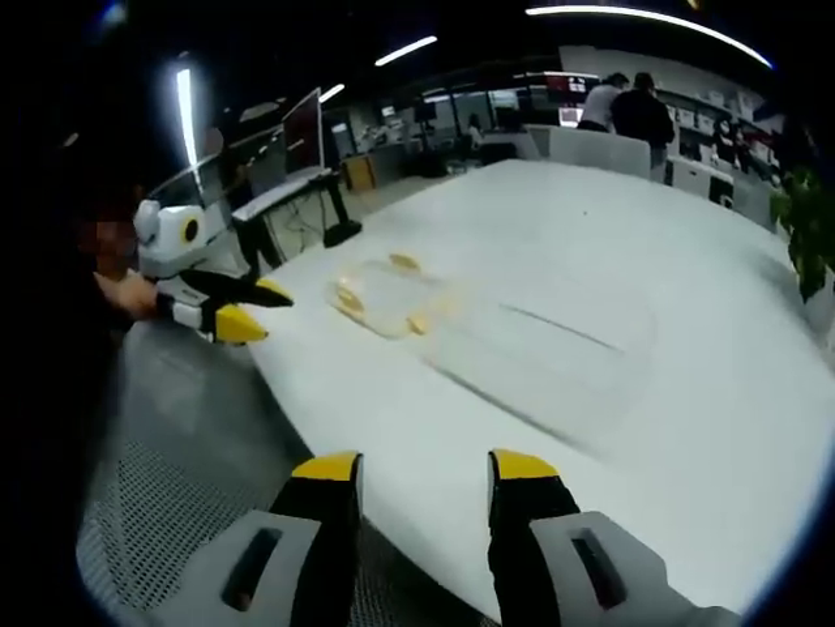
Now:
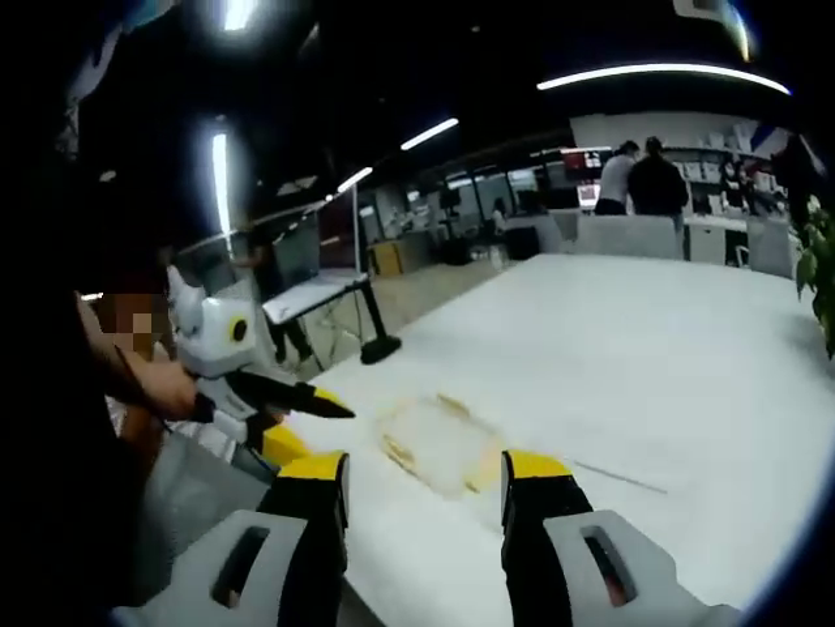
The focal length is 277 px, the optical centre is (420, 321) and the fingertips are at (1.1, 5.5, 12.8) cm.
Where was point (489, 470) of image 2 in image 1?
[436, 313]
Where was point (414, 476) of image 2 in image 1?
[360, 324]
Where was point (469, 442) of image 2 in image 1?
[418, 293]
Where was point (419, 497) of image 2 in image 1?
[364, 340]
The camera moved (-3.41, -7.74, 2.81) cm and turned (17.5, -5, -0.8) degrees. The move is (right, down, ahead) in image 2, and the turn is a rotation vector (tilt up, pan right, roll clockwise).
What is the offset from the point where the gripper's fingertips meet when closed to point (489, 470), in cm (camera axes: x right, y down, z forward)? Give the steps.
Match in image 1: (436, 313)
Lens distortion: too large to triangulate
Depth by eye ≈ 26.5 cm
Right of the camera ≈ 7.6 cm
Down from the camera ≈ 16.4 cm
From the fingertips = (right, down, depth) - fingertips = (7.6, 16.4, 26.5) - (1.1, 5.5, 12.8) = (6.5, 10.9, 13.7) cm
Between the fingers? no
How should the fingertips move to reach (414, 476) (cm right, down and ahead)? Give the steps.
Match in image 1: (360, 324)
Lens distortion: too large to triangulate
Depth by eye ≈ 28.3 cm
Right of the camera ≈ -0.8 cm
Down from the camera ≈ 17.8 cm
From the fingertips = (right, down, depth) - fingertips = (-0.8, 17.8, 28.3) - (1.1, 5.5, 12.8) = (-1.9, 12.3, 15.5) cm
Between the fingers? no
